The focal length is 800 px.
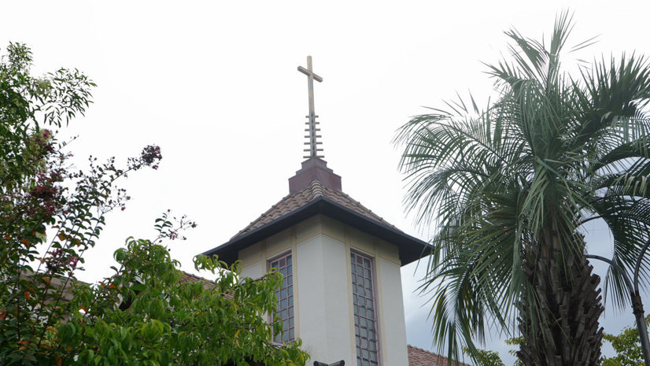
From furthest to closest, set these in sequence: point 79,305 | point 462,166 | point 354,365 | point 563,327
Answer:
point 354,365 > point 462,166 > point 563,327 > point 79,305

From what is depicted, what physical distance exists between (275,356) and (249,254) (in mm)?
8403

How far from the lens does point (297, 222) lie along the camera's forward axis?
1730 centimetres

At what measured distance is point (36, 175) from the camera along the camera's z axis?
10.8 metres

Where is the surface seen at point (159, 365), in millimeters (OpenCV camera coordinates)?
(-1555, 1714, 7438)

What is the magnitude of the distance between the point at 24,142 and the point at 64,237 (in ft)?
10.3

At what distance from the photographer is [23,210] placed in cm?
740

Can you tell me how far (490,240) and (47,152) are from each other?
5998mm

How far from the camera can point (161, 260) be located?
9057mm

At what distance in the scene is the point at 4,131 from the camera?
949 centimetres

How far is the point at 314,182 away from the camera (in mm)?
18593

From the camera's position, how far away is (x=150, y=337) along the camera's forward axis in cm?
768

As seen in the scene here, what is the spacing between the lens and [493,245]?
10.8 meters

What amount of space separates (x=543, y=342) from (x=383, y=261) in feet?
26.0

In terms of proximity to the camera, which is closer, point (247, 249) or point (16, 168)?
point (16, 168)

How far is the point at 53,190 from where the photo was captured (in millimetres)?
7096

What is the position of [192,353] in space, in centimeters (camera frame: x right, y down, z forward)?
(-150, 194, 900)

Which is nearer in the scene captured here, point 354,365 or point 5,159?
point 5,159

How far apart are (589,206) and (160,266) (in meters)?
5.46

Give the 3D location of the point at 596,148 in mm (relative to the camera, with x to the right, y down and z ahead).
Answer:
(3714, -474, 10982)

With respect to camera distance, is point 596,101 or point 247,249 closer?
point 596,101

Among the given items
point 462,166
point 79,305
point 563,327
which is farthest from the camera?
point 462,166

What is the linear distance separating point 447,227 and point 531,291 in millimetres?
1937
